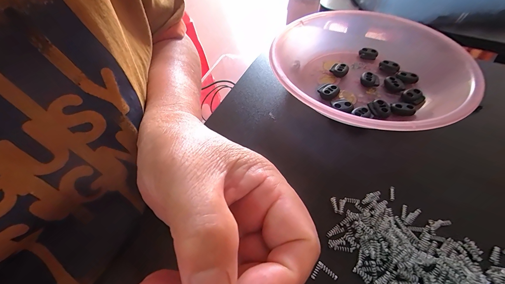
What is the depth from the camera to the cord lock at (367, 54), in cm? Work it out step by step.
Edge pixels: (358, 52), (378, 55)
Physical size across the view ≈ 2.4 cm
Size in the image = √((378 − 358)² + (55 − 52)²) = 20 px
Focal length ≈ 230 px
Depth = focal length × physical size / size in the image = 230 × 2.4 / 20 = 27.6 cm
